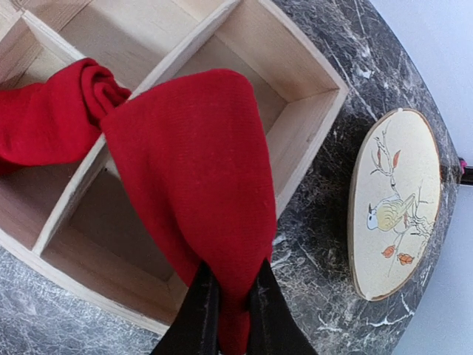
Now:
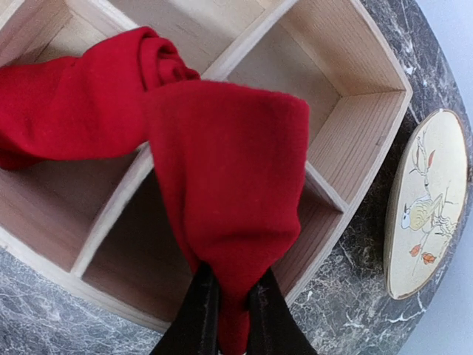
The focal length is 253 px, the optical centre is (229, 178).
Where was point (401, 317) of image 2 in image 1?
[385, 321]
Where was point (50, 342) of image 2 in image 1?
[28, 337]
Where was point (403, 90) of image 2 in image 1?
[337, 89]
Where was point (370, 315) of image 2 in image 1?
[347, 318]
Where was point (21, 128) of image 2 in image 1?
[0, 140]
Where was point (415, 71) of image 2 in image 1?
[374, 74]
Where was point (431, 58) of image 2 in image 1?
[392, 61]
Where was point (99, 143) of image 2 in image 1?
[57, 151]
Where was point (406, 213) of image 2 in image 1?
[371, 213]
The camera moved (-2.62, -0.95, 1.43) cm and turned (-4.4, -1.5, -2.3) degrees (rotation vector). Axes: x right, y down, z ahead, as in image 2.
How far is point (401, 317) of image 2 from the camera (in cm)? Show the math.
Same point in image 1: (385, 321)
Lens distortion: too large to triangulate
Depth by eye ≈ 27.1 cm
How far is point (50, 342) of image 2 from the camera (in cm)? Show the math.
Same point in image 1: (28, 337)
Lens distortion: too large to triangulate
Depth by eye ≈ 10.9 cm
